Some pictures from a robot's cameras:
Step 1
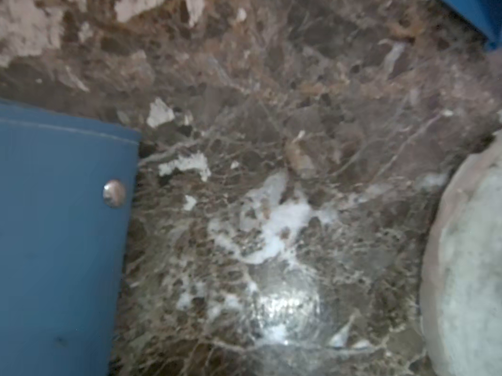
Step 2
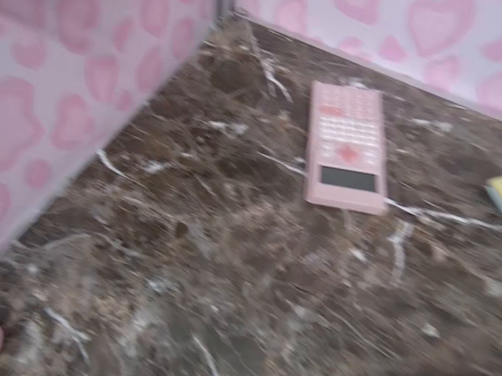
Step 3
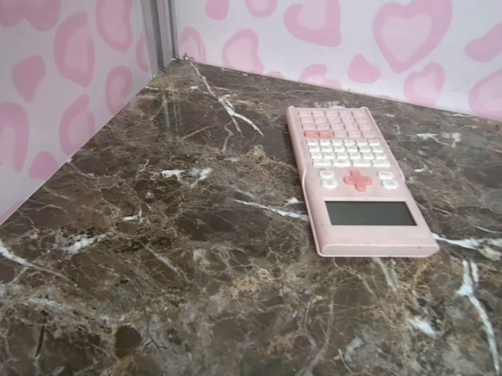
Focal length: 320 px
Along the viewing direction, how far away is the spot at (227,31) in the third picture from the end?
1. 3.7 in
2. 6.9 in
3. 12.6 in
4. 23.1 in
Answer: 1
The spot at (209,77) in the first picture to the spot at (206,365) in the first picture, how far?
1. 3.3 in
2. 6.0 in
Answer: 1
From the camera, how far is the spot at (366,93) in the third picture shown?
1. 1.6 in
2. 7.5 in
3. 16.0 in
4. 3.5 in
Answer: 3
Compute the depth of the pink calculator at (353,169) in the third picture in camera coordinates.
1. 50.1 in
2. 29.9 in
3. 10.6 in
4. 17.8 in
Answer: 3
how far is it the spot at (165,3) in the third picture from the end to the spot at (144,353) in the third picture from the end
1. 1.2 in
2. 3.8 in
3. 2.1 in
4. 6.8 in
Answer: 2
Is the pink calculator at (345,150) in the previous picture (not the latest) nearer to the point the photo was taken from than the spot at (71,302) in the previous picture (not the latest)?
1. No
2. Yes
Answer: 1
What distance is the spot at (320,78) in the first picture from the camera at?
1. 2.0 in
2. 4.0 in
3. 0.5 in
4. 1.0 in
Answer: 2
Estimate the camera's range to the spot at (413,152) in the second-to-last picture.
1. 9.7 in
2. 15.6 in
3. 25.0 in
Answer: 2
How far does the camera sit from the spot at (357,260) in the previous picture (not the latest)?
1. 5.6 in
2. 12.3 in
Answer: 2
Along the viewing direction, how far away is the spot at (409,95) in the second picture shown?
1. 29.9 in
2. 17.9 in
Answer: 2
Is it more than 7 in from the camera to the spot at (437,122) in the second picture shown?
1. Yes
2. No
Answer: 1
